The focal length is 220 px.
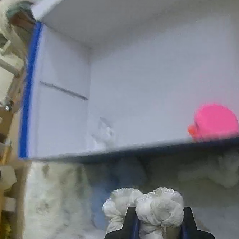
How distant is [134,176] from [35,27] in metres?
0.278

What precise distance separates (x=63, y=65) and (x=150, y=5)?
164 millimetres

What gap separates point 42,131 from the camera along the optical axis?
0.297m

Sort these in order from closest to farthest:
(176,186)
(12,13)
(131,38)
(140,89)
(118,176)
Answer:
(176,186), (118,176), (140,89), (131,38), (12,13)

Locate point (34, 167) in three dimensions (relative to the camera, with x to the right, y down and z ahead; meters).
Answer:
(-0.182, 0.092, 0.435)

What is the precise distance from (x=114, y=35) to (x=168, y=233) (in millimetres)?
348

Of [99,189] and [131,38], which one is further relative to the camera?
[131,38]

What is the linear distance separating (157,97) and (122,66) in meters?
0.090

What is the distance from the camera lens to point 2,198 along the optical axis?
137.6 centimetres

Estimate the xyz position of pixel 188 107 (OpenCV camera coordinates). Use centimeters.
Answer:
(8.2, -1.5, 25.5)

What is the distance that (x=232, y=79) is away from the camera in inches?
8.97

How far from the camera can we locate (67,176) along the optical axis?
349 millimetres

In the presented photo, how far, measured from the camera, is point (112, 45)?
14.60 inches

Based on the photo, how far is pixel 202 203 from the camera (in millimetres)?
201

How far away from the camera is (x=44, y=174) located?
0.400 metres

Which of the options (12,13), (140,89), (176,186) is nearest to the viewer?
(176,186)

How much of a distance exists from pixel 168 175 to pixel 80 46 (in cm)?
28.2

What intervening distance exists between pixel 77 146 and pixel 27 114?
0.324 feet

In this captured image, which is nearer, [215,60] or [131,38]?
[215,60]

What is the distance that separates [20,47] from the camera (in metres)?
0.752

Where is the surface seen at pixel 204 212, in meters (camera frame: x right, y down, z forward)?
(0.084, 0.092, 0.195)

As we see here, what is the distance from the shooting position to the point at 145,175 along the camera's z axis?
0.256 meters

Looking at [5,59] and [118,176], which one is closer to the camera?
[118,176]
